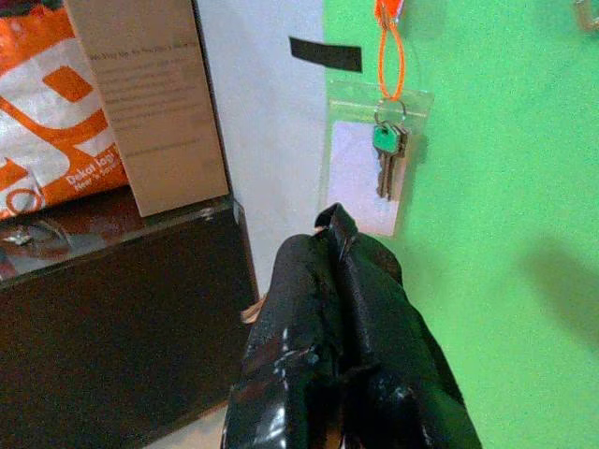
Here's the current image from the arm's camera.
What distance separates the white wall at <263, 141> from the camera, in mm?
About 482 millimetres
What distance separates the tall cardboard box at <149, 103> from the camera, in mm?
About 567 millimetres
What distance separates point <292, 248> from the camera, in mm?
About 83 millimetres
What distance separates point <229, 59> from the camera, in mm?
About 501 millimetres
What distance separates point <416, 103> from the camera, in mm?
About 228 millimetres
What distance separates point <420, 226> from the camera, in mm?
About 259 millimetres
